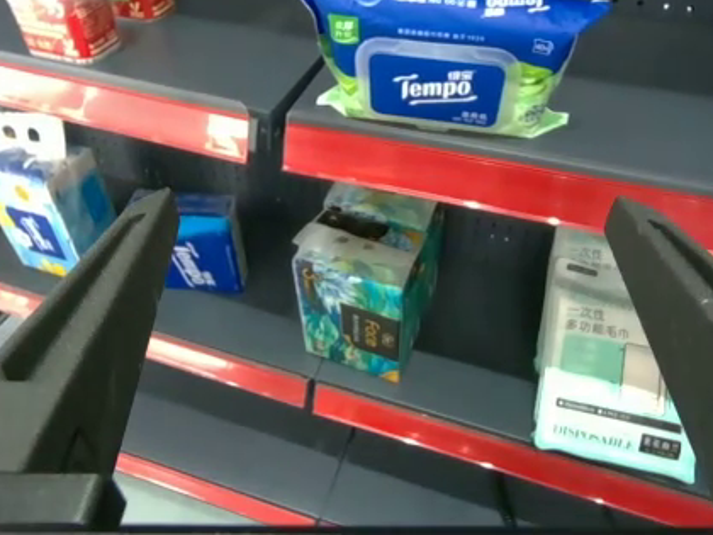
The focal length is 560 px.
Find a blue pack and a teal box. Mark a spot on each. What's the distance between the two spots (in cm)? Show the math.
Blue pack: pixel (447, 58), depth: about 36.5 cm
Teal box: pixel (46, 197), depth: about 68.6 cm
Difference in the image plane: about 44.9 cm
Depth difference = 68.6 - 36.5 = 32.1 cm
Total distance = sqrt(difference in the image plane^2 + depth difference^2) = sqrt(44.9^2 + 32.1^2) = 55.2 cm
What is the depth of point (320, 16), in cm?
37.4
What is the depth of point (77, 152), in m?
0.726
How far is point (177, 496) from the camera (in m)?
1.065
